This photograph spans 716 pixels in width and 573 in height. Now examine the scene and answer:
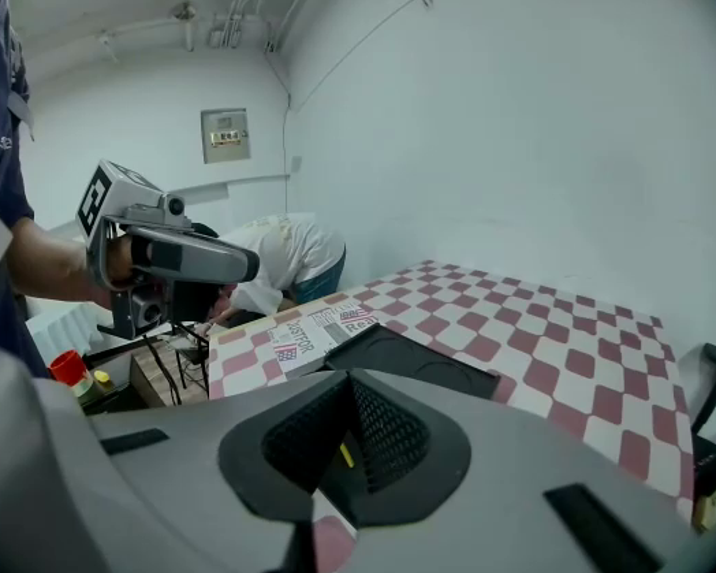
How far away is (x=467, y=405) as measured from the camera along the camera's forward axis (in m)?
0.07

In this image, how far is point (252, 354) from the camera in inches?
18.42

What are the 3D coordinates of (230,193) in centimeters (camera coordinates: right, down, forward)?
(-132.2, -94.4, 178.4)

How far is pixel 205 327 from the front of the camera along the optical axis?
1.08 meters

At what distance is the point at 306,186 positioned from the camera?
1854mm

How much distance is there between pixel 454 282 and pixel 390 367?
55.2 centimetres

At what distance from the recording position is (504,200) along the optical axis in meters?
0.64

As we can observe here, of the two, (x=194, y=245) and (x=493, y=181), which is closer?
(x=194, y=245)

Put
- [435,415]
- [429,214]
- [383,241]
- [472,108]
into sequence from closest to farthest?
[435,415]
[472,108]
[429,214]
[383,241]

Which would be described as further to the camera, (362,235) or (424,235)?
(362,235)

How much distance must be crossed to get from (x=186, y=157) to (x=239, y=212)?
0.78 m

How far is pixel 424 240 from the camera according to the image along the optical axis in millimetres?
1009

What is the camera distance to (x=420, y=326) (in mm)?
529

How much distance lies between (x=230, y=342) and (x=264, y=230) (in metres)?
0.46

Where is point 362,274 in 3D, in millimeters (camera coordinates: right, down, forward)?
(36, -92, 1553)

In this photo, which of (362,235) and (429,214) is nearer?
(429,214)

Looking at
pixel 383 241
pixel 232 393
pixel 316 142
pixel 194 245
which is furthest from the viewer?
pixel 316 142

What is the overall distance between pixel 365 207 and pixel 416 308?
35.44 inches

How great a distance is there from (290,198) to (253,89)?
4.215 ft

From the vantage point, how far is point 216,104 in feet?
4.31

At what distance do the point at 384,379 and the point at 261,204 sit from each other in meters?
2.38

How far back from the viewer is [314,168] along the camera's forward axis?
1.65m

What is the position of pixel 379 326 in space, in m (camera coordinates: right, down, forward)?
(0.043, 0.081, 0.416)
